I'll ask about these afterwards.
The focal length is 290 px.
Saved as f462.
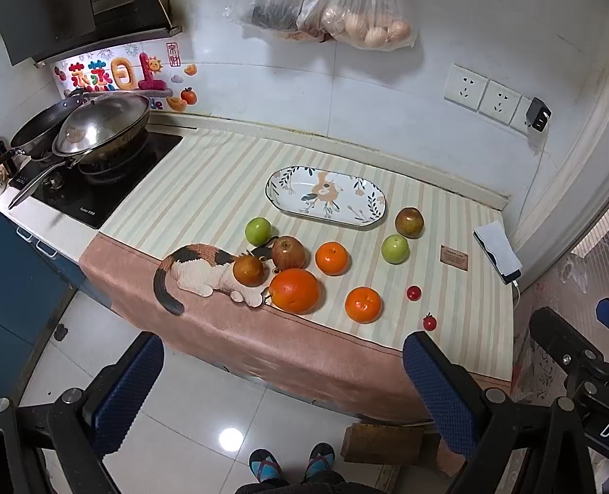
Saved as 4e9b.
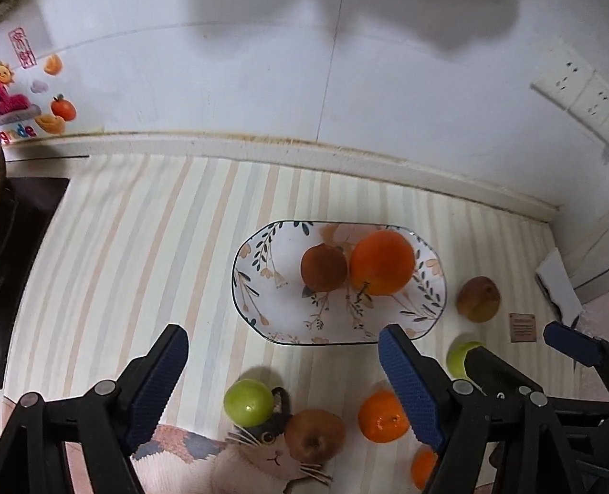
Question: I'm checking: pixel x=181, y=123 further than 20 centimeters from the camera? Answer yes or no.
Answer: Yes

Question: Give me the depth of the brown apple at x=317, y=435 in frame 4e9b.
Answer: 24.1 centimeters

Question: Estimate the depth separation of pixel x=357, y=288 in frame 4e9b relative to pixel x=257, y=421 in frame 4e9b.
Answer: 8.7 centimeters

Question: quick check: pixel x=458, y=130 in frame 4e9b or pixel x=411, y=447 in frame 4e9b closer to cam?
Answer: Pixel x=411, y=447 in frame 4e9b

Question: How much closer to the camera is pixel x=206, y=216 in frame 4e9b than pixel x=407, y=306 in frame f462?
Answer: 13.6 centimeters

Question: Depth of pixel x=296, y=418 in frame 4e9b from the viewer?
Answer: 26.3 centimeters

